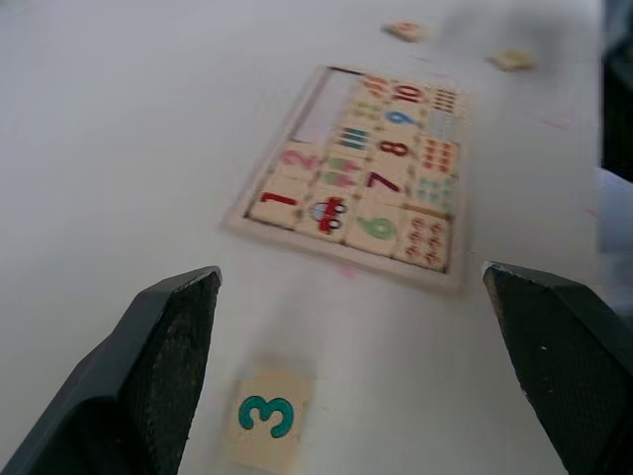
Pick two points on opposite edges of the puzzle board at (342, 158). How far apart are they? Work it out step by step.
Actual size ≈ 12.6 cm
Endpoints: (276, 139), (464, 194)
Size in pixels = √((464 - 276)² + (194 - 139)²) = 196 px
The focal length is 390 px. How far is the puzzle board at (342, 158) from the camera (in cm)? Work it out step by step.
Depth = focal length · actual size / size in pixels = 390 · 12.6 / 196 = 25.1 cm
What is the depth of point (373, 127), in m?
0.273
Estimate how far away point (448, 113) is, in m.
0.295
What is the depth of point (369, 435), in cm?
15.0
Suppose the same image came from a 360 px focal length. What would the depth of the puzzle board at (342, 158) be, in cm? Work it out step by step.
Depth = focal length · actual size / size in pixels = 360 · 12.6 / 196 = 23.1 cm
